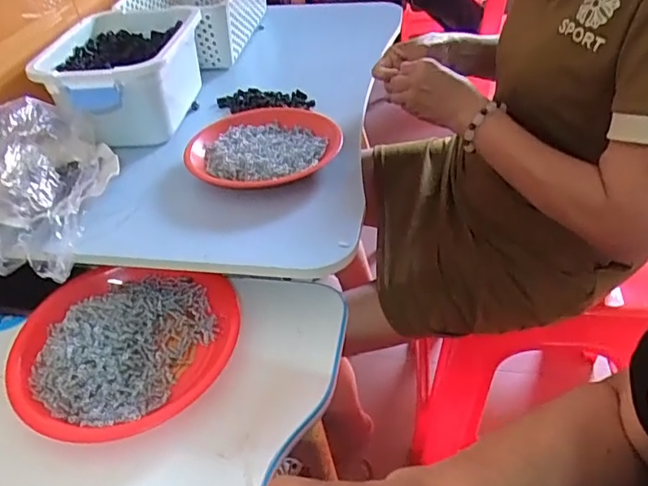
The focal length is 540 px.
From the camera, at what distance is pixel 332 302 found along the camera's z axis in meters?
0.595

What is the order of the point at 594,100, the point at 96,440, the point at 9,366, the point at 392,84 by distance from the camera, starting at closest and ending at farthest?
the point at 96,440
the point at 9,366
the point at 594,100
the point at 392,84

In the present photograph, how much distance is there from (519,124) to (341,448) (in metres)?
0.745

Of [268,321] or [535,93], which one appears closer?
[268,321]

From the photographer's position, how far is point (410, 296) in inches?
29.42

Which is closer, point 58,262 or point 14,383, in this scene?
point 14,383

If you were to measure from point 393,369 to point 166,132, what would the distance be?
72.6 cm

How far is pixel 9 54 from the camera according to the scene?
0.968 metres

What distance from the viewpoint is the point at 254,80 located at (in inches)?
56.70

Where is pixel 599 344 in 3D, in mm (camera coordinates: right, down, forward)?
(412, 152, 829)

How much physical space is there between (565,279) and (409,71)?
341mm

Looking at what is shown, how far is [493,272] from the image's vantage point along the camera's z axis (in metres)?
0.729

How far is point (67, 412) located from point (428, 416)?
0.717 m

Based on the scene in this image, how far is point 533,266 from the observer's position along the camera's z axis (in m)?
0.725

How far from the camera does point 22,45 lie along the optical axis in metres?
0.966

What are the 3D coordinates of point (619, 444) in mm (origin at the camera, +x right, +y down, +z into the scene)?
(182, 125, 343)

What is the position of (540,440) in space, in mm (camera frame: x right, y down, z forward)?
(130, 119, 331)

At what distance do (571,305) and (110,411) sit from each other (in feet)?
1.948

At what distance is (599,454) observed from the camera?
33.7cm

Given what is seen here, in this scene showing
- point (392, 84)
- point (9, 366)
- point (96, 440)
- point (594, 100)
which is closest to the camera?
point (96, 440)

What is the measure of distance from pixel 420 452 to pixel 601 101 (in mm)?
764

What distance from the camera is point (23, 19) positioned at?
932 millimetres

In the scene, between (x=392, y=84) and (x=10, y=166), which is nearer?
(x=10, y=166)
